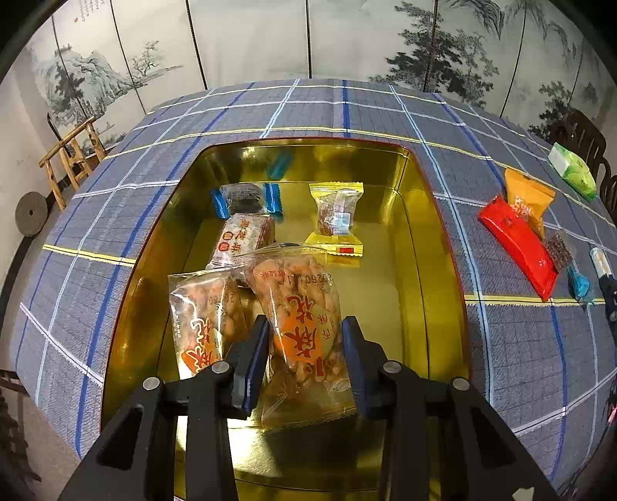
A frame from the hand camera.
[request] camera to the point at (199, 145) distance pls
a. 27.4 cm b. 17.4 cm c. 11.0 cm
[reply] a
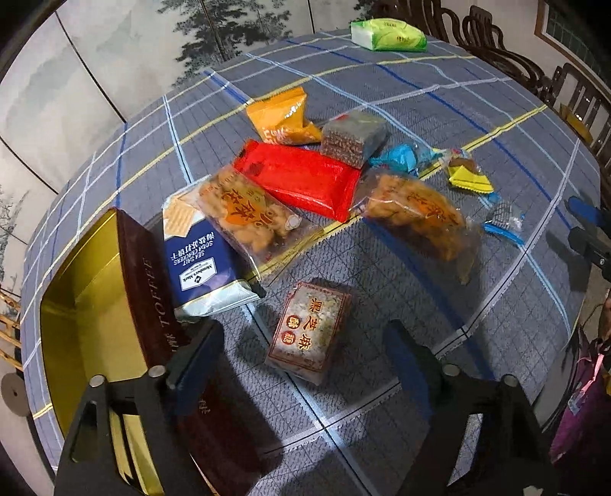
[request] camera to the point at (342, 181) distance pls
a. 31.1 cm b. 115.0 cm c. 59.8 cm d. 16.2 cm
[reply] d
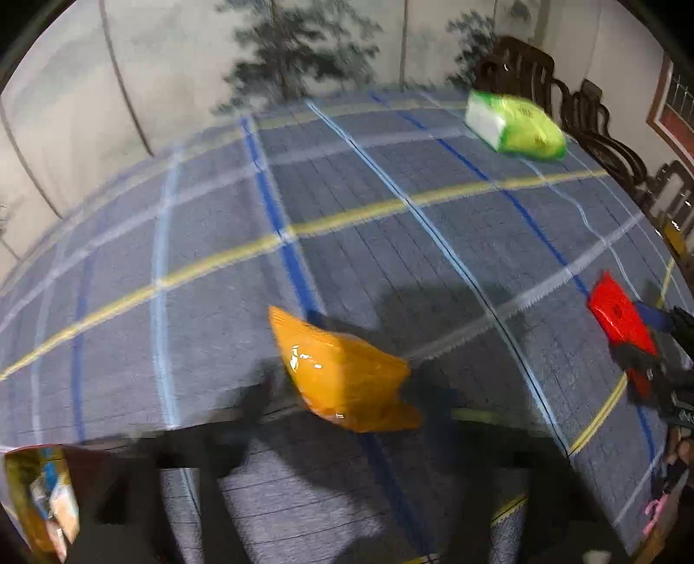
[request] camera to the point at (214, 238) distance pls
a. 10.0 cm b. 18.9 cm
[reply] b
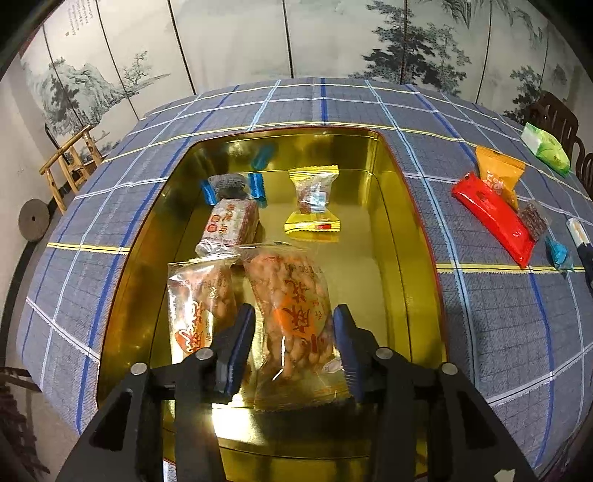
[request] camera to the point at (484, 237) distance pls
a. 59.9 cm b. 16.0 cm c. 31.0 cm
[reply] b
